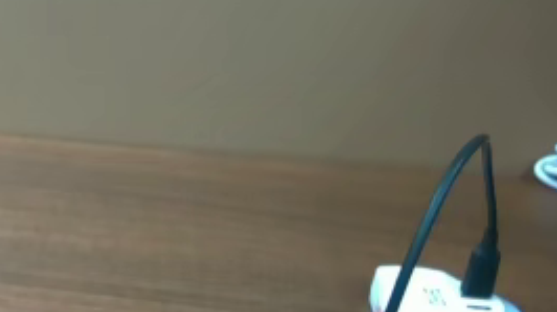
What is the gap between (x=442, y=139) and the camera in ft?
2.159

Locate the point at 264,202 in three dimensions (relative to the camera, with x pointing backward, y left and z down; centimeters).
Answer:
(-56.0, 1.4, 3.8)

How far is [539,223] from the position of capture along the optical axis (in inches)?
23.27

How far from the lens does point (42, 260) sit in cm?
43.5

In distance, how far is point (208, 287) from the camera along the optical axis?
0.437 metres

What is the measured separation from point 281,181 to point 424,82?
0.155m

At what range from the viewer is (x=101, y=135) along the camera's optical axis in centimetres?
62.3

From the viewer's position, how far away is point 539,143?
2.191 ft

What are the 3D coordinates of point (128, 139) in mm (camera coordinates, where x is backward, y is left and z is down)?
(-627, 142, -16)

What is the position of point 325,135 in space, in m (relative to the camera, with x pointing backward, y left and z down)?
(-0.645, -0.040, -0.019)

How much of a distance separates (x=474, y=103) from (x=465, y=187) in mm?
75

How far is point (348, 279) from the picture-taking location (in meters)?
0.473

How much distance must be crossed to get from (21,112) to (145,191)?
15.9 cm

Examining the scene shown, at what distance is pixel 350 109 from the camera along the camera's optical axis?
0.637 metres

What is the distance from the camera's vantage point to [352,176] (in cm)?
62.5

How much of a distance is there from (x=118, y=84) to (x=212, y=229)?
18.2 cm

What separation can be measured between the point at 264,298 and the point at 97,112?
10.61 inches

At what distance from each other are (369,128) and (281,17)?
0.133 m
